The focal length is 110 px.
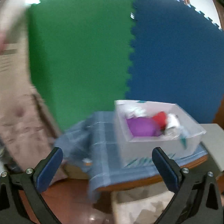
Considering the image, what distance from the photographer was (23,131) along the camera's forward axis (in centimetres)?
40.7

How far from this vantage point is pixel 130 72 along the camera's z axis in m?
0.548

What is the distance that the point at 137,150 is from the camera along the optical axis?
0.785 feet

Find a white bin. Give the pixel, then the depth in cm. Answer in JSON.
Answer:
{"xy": [142, 148], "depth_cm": 23.8}

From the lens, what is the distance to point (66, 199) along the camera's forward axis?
474 millimetres

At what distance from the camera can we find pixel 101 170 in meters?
0.260

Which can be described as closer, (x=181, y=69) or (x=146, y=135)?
(x=146, y=135)

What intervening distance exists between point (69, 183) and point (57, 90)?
2.134 feet

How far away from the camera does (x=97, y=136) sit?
390mm

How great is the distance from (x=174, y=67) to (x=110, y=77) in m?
0.395

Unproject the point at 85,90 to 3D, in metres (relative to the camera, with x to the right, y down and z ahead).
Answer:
(-0.151, -0.124, 0.579)

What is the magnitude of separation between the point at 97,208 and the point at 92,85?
75.9cm

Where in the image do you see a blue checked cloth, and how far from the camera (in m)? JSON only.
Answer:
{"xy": [103, 146], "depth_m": 0.344}

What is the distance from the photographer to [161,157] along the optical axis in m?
0.088

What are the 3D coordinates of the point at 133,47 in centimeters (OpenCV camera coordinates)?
(11.2, -33.4, 47.1)

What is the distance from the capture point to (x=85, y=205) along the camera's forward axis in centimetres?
46.5

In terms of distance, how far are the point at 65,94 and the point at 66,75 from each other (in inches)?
4.53

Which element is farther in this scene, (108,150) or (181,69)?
(181,69)

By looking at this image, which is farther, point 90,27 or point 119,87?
point 119,87
